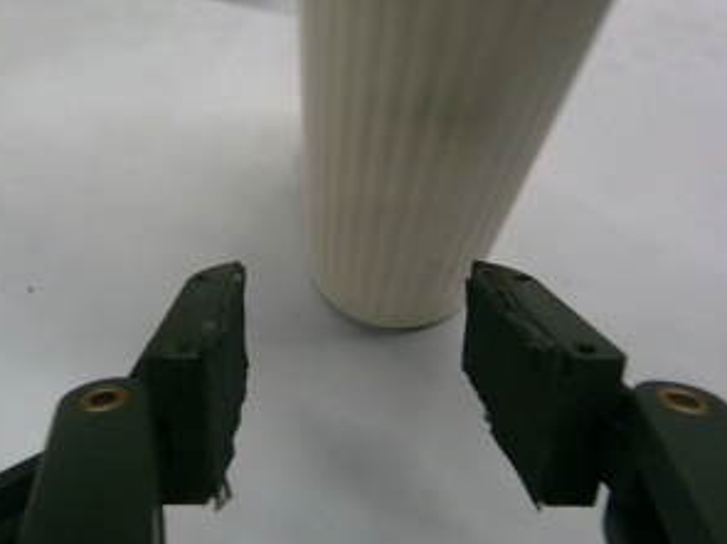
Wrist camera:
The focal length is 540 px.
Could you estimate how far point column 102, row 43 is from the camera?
approximately 9.1in
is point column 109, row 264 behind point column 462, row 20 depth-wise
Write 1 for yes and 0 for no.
1
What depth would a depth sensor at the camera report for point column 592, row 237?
approximately 7.5in
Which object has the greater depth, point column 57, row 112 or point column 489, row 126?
point column 57, row 112
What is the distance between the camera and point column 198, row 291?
approximately 3.4in
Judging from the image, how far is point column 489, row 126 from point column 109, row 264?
approximately 5.1in
